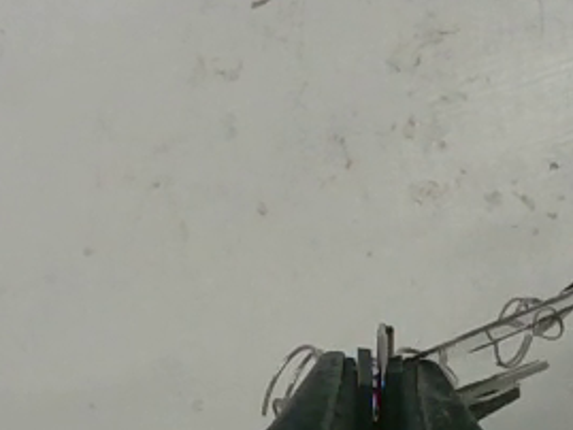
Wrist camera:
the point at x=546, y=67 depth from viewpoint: 414mm.
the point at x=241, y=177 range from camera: 517mm.
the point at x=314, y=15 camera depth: 484mm.
